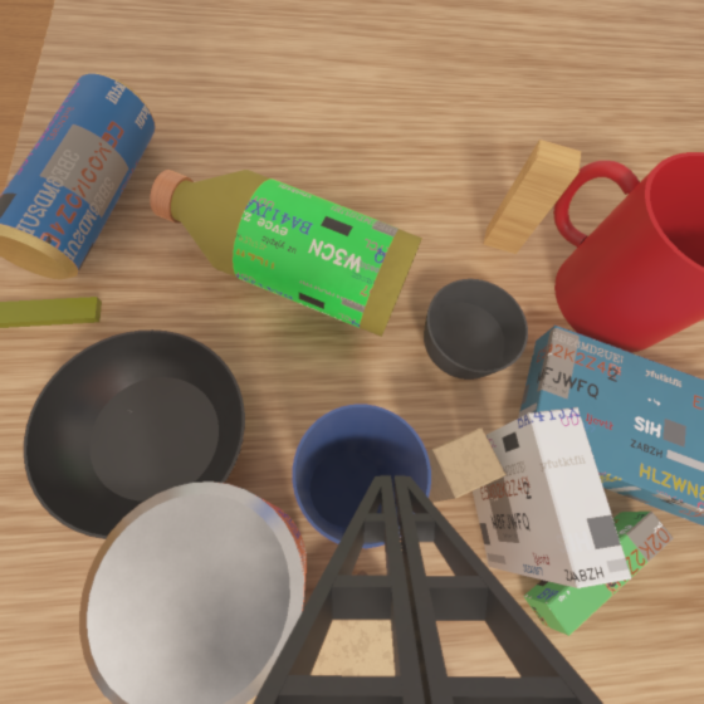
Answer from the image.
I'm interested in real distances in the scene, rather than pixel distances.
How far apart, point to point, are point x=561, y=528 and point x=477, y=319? 16.0 cm.
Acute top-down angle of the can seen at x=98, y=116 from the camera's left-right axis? 77°.
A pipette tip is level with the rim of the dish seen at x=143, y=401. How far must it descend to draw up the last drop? 2.9 cm.
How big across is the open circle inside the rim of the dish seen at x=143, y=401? 10.8 cm.
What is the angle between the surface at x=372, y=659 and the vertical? 90°.
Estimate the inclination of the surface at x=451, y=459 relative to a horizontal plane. 0°.
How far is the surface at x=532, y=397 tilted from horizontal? 90°.
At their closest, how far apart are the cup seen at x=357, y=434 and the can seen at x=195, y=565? 0.6 cm.
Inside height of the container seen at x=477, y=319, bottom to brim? 2.4 cm.
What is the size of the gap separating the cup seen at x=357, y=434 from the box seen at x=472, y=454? 1.3 cm.
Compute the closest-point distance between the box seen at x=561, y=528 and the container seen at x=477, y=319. 3.8 cm.
